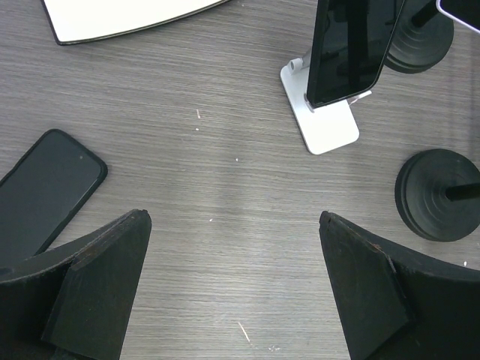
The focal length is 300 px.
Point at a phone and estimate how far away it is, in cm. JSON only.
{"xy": [58, 172], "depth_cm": 29.6}
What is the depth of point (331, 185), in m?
0.342
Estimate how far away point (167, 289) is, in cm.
30.9
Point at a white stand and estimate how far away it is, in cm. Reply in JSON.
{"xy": [327, 127], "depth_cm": 34.0}
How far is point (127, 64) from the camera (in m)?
0.325
